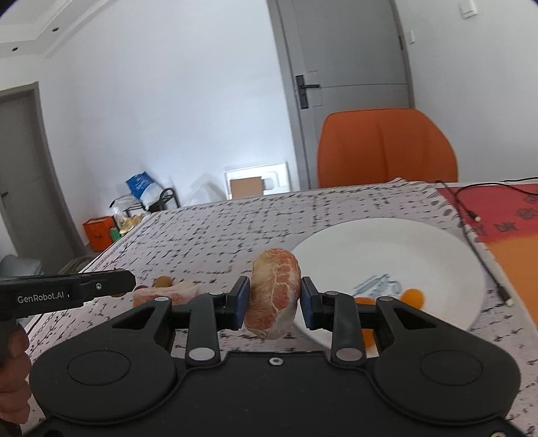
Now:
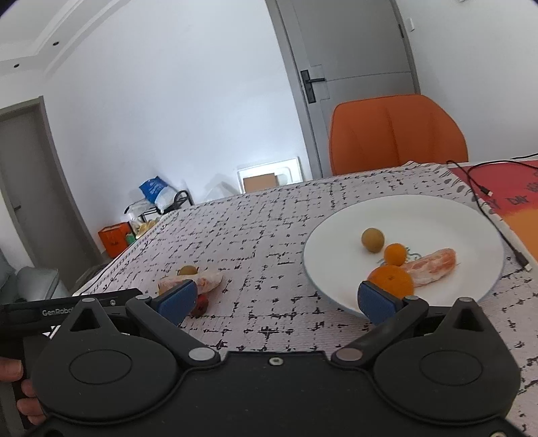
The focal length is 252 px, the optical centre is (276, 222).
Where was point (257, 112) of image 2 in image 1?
[249, 114]
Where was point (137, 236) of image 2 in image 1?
[121, 231]
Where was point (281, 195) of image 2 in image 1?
[264, 205]
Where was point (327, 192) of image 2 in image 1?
[310, 206]
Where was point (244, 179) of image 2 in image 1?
[231, 181]
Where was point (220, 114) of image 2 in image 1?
[211, 114]
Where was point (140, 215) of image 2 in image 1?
[125, 210]
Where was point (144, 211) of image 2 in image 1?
[129, 206]
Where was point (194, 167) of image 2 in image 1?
[182, 165]
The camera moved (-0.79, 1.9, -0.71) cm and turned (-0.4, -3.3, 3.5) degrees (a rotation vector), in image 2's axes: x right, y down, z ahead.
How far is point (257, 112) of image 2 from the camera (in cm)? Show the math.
In image 1: (249, 114)
Lens distortion: too large to triangulate
Estimated depth ≈ 162.8 cm
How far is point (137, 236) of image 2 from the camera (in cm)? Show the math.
In image 1: (121, 231)
Lens distortion: too large to triangulate
Estimated depth ≈ 197.8 cm
